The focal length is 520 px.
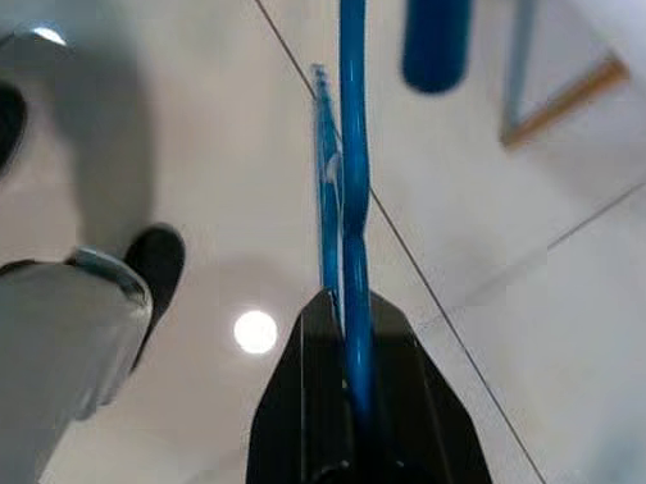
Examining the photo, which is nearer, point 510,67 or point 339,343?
point 339,343

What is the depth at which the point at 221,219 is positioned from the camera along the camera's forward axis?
2.098 feet

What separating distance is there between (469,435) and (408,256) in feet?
2.024

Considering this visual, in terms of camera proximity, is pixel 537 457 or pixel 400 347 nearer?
pixel 400 347

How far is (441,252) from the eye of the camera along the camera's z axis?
0.691m

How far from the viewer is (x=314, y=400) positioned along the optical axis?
72 mm

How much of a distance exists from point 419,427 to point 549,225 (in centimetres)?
71.8

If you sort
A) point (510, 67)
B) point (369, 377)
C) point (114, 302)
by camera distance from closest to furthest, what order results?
point (369, 377) < point (114, 302) < point (510, 67)

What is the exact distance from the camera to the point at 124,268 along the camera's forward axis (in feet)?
1.140

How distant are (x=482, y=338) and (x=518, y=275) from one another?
0.330ft

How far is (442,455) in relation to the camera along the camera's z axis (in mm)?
67

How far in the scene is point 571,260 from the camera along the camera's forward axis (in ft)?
2.461

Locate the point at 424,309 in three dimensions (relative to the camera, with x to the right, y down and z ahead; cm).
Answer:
(13.7, 9.0, 70.5)

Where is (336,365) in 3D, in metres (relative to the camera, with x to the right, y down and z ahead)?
(0.002, 0.018, 0.078)

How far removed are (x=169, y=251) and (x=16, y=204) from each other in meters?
0.187

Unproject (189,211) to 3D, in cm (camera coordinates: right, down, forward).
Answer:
(-16.6, -3.7, 63.3)

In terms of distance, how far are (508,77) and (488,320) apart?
0.326m

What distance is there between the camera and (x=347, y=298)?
8.0cm

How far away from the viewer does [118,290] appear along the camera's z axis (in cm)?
30.8

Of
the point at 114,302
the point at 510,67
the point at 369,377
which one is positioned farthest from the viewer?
the point at 510,67

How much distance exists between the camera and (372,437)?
0.070m
